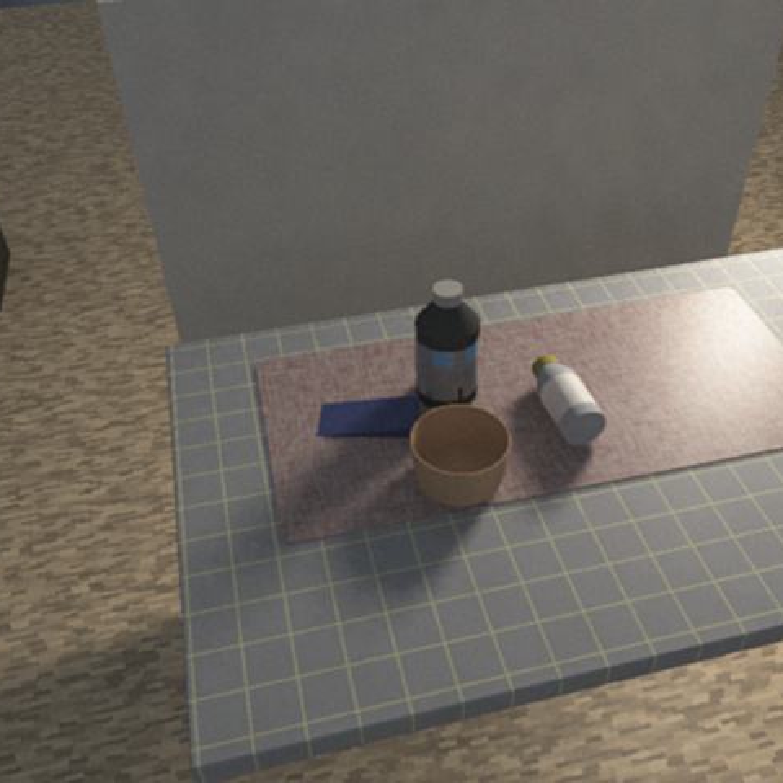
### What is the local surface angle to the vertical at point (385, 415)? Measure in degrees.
82

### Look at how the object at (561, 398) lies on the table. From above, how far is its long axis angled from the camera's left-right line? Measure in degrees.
74

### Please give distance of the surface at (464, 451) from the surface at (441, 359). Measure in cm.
9.6

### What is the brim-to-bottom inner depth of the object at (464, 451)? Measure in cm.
4.8

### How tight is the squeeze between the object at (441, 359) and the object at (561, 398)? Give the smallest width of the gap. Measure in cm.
5.9

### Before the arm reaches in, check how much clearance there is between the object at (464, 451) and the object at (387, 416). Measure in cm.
2.1

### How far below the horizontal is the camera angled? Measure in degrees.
42

